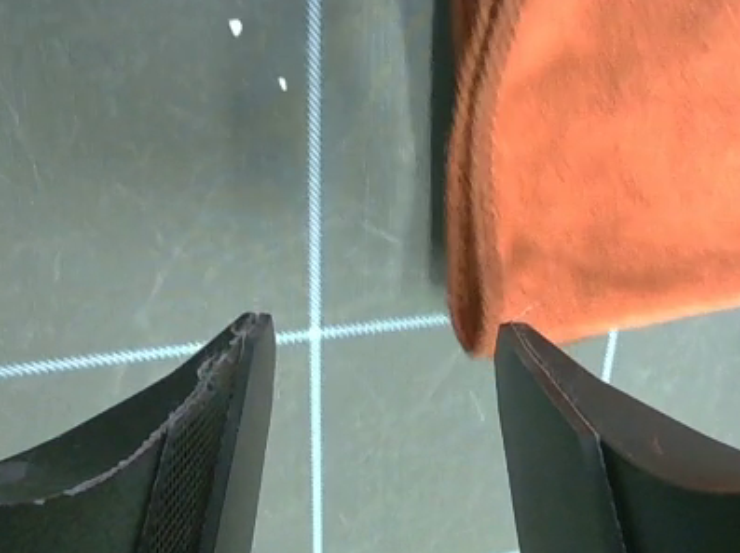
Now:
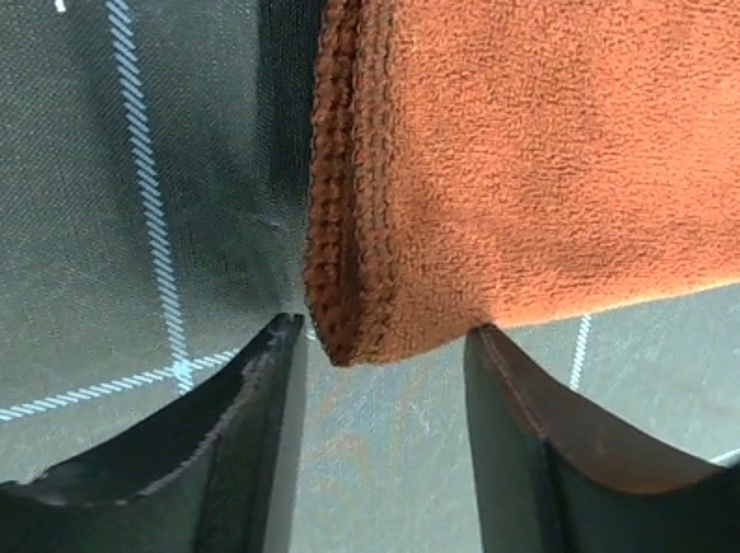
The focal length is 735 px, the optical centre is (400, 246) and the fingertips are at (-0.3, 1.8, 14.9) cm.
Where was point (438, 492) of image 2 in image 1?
[487, 480]
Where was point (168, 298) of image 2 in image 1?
[314, 281]
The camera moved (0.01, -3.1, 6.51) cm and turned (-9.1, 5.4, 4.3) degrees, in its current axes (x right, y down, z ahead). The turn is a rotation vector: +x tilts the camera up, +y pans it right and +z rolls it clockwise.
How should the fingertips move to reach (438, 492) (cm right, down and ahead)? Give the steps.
Same point in image 1: (487, 480)
Lens distortion: small
Without the rotation = (487, 480) rotated by (9.1, -5.4, -4.3) degrees = (428, 351)
Disparity in y = 351 - 492 = -141 px
Pixels from centre = 351 - 246 = 105 px
Depth = (focal length * move down - pixels from centre * move ahead) / disparity = (735 * (-3.1) - 105 * 6.51) / (-141) = (-2278.5 - 683.55) / (-141) = -2962.05 / (-141) = 21.0 cm
Right of the camera = (x - centre x) * depth / focal length = (438 - 400) * 21.0 / 735 = 1.1 cm
Down from the camera = (y - centre y) * depth / focal length = (492 - 246) * 21.0 / 735 = 7.0 cm
From the fingertips = (right, down, depth) - fingertips = (1.1, 7.0, 21.0) - (-0.3, 1.8, 14.9) = (1.4, 5.2, 6.1) cm
Is that point where the fingertips would close? no
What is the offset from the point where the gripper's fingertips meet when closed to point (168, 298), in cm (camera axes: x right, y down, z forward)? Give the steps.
Same point in image 1: (314, 281)
Lens distortion: small
Without the rotation = (314, 281) rotated by (9.1, -5.4, -4.3) degrees = (241, 173)
Disparity in y = 173 - 298 = -125 px
Pixels from centre = 173 - 246 = -73 px
Depth = (focal length * move down - pixels from centre * move ahead) / disparity = (735 * (-3.1) - (-73) * 6.51) / (-125) = (-2278.5 - (-475.23)) / (-125) = -1803.27 / (-125) = 14.4 cm
Right of the camera = (x - centre x) * depth / focal length = (168 - 400) * 14.4 / 735 = -4.5 cm
Down from the camera = (y - centre y) * depth / focal length = (298 - 246) * 14.4 / 735 = 1.0 cm
From the fingertips = (right, down, depth) - fingertips = (-4.5, 1.0, 14.4) - (-0.3, 1.8, 14.9) = (-4.2, -0.8, -0.5) cm
Is that point where the fingertips would close? maybe
